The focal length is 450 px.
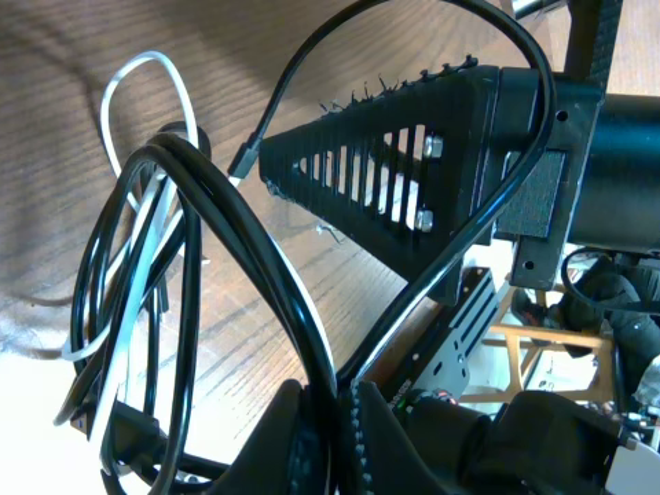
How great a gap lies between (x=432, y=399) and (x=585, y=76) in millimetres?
278

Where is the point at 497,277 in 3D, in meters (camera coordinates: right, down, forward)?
(0.190, 0.034, 0.506)

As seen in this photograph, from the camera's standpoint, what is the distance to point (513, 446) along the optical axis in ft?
0.912

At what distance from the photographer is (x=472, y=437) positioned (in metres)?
0.310

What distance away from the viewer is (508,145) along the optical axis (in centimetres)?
11.7

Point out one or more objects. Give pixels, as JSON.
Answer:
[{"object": "black cables", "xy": [252, 253]}]

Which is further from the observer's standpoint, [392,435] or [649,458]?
[649,458]

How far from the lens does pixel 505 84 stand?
116 mm

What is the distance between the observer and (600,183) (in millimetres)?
140

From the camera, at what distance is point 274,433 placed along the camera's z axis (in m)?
0.070

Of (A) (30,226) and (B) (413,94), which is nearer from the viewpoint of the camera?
(B) (413,94)

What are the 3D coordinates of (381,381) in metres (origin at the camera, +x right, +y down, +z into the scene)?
(0.044, 0.115, 0.382)

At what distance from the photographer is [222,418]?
0.272m

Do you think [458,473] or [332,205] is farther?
[458,473]

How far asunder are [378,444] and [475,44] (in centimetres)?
50.4

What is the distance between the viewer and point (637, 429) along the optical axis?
1.382 m

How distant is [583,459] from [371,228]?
0.771 ft

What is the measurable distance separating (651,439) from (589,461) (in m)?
1.421
